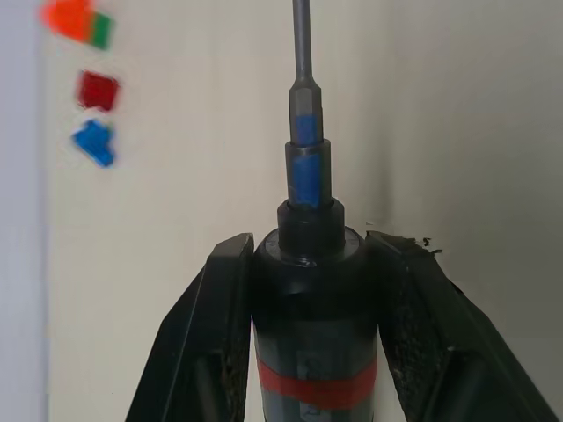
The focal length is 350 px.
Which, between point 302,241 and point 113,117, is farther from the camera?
point 113,117

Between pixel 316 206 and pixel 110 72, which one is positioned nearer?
pixel 316 206

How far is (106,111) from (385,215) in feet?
0.960

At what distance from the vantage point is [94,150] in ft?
1.123

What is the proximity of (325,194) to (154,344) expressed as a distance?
1.80 inches

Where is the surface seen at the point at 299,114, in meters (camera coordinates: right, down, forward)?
(0.004, -0.020, 0.072)

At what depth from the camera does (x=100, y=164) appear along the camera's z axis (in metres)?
0.343

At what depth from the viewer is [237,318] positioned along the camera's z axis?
0.066m

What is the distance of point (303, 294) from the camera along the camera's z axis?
76 mm

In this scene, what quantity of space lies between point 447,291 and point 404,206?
0.092 m

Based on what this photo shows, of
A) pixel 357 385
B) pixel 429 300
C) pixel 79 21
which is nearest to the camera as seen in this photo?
pixel 429 300

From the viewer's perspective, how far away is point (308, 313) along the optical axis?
76 mm

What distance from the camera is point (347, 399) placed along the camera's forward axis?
8.3 cm

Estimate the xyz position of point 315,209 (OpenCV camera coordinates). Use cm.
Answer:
(0.7, -0.1, 7.7)

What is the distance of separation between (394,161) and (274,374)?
0.106 metres

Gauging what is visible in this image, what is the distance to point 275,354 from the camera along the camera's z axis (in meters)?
0.083

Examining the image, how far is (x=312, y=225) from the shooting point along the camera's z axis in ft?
0.250

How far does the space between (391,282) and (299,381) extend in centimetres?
3.2

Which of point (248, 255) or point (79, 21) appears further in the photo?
point (79, 21)

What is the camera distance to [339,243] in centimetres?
8.0

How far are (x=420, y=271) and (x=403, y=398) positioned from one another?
28 mm

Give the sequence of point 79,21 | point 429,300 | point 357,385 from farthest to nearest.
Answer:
point 79,21 → point 357,385 → point 429,300

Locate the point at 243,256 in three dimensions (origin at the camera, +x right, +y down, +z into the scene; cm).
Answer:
(-0.9, 1.0, 8.0)
